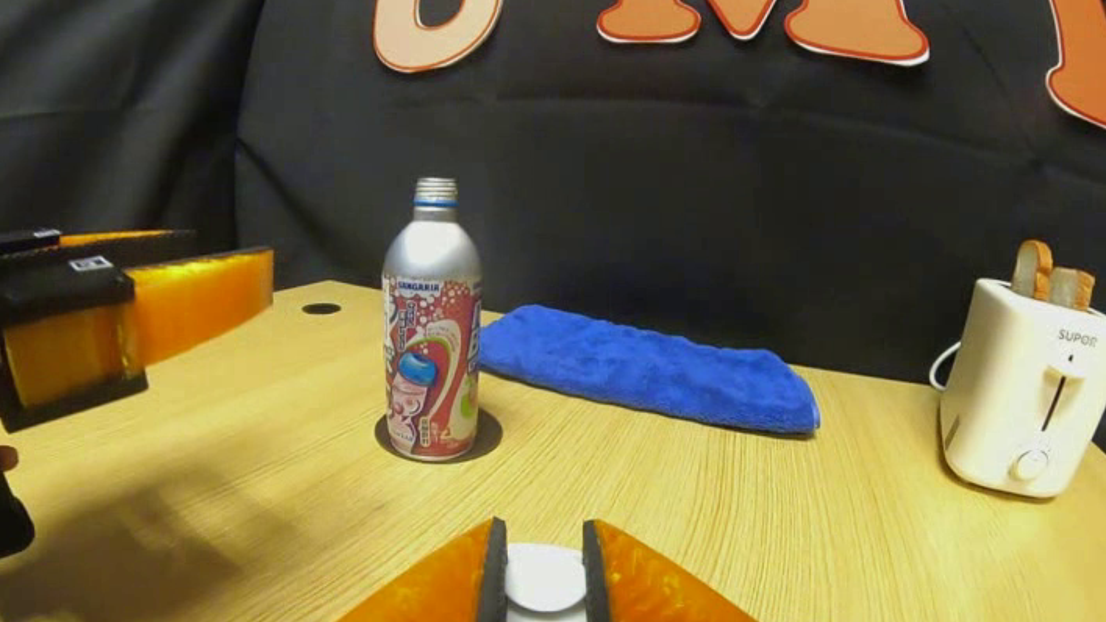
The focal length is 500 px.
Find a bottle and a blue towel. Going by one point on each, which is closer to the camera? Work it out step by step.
Bottle: at (430, 339), depth: about 27.6 cm
Blue towel: at (652, 371), depth: about 43.9 cm
Comparison: 27.6 < 43.9
Answer: bottle
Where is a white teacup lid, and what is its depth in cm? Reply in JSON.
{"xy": [545, 582], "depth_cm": 11.3}
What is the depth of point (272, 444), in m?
0.309
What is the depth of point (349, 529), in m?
0.236
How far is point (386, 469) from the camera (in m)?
0.297
